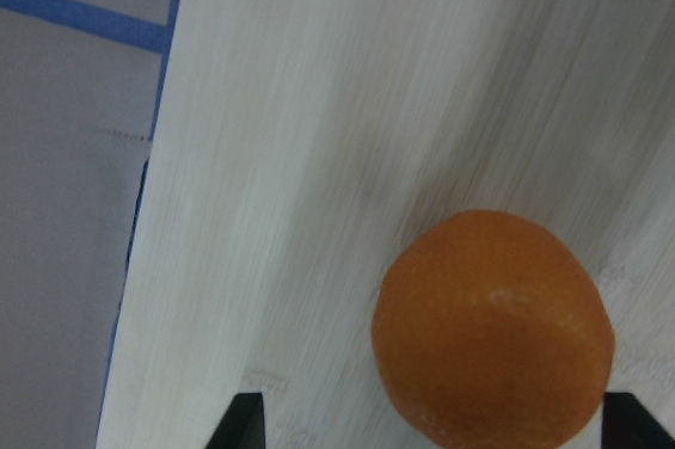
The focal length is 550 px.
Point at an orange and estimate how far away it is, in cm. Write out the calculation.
Location: (489, 337)
Edge pixels: (415, 240), (566, 440)
Size in the image = √((566 - 415)² + (440 - 240)²) = 251 px
Physical size ≈ 7.1 cm
Depth = focal length · physical size / size in the image = 550 · 7.1 / 251 = 15.6 cm
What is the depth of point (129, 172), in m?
0.210
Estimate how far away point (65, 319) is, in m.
0.233
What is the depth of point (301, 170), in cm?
19.6
